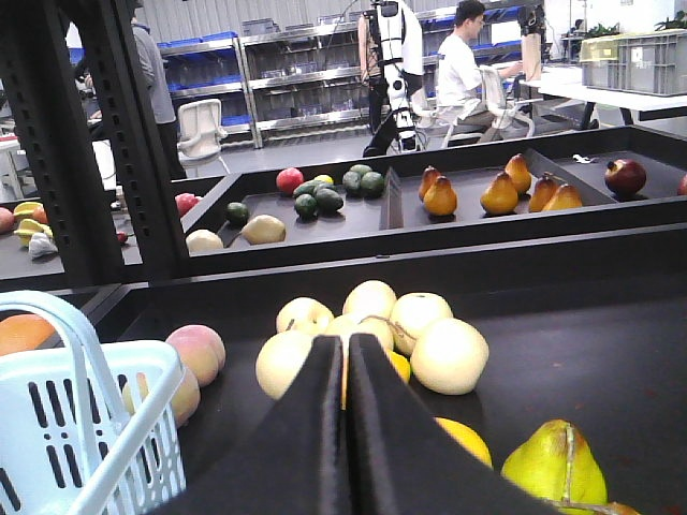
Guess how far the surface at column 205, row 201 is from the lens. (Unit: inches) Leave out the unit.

52.1

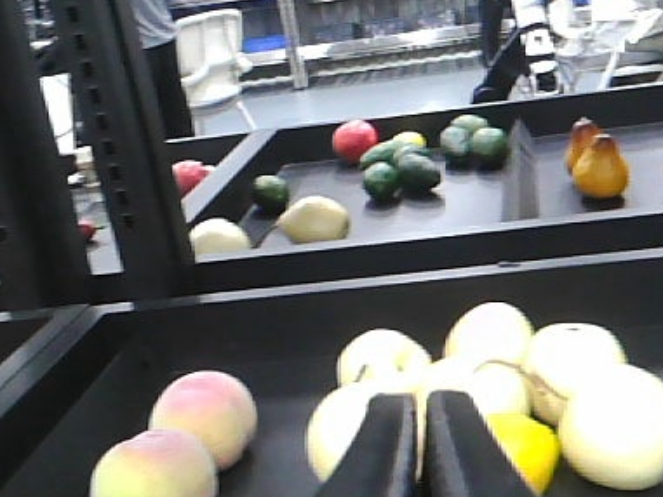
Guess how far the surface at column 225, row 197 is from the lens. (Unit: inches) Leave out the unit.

50.5

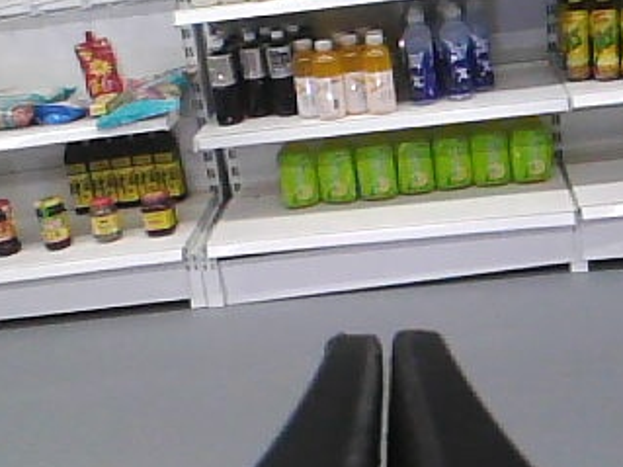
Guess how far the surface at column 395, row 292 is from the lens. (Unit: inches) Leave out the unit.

89.2

